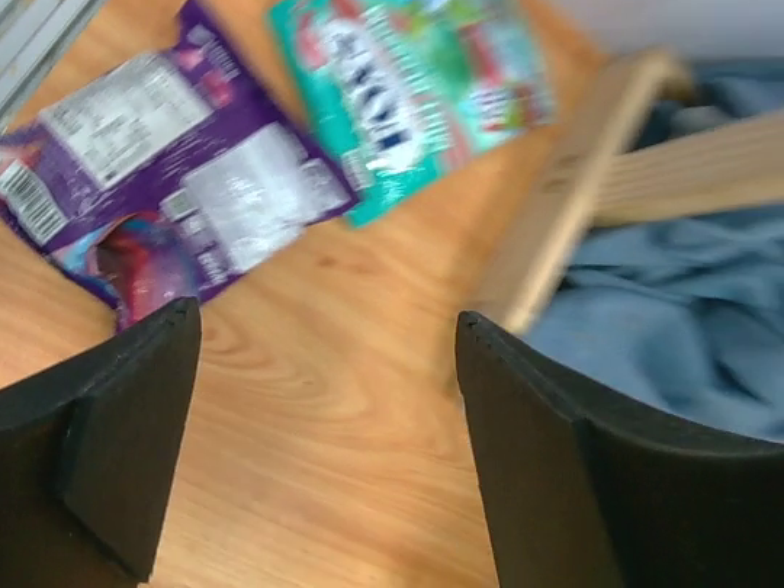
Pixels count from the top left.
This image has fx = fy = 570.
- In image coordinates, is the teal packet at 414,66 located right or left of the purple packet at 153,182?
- Right
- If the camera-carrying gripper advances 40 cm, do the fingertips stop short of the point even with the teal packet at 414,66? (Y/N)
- N
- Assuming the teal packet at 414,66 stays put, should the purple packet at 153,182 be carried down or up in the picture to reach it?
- Up
